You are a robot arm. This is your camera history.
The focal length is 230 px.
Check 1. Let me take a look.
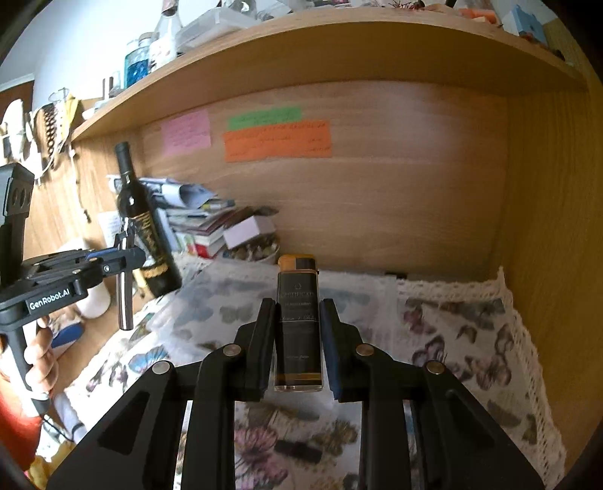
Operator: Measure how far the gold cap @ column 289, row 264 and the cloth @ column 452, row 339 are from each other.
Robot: 255 mm.
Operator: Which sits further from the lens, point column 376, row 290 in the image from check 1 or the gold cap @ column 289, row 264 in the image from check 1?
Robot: Point column 376, row 290 in the image from check 1.
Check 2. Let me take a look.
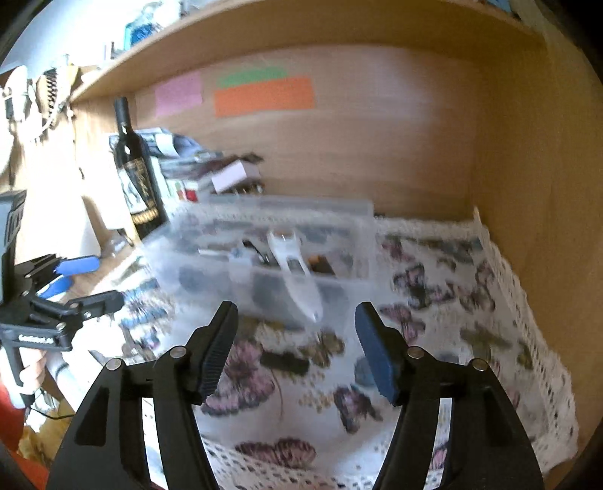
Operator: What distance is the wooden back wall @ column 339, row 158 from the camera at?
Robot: 401 mm.
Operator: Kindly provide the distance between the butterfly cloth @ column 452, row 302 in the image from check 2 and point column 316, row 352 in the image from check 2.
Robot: 170 mm.
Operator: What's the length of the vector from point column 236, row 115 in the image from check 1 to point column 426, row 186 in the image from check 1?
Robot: 350 mm.
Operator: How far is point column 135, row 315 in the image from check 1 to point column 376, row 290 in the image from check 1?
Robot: 413 mm.
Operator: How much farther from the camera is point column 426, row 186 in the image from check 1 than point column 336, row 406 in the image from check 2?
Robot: 173 mm.
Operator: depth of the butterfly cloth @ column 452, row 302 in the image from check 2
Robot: 223 mm.
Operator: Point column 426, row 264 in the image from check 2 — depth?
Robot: 285 mm.
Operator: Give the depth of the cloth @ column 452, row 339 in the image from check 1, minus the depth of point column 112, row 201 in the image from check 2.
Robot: -144 mm.
